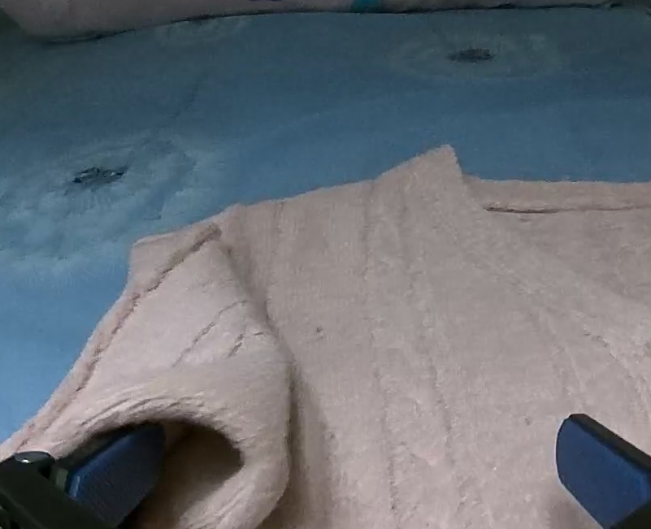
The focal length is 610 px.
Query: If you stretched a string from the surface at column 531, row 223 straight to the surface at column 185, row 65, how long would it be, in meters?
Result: Best guess: 0.421 meters.
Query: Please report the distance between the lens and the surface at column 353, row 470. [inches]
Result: Roughly 7.5 inches from the viewpoint.
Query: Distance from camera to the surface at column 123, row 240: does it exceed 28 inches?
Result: No.
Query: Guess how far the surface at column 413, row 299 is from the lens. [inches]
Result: That's 10.1 inches.
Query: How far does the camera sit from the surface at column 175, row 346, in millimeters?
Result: Roughly 208 millimeters.
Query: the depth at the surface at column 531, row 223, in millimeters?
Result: 299 millimeters from the camera.
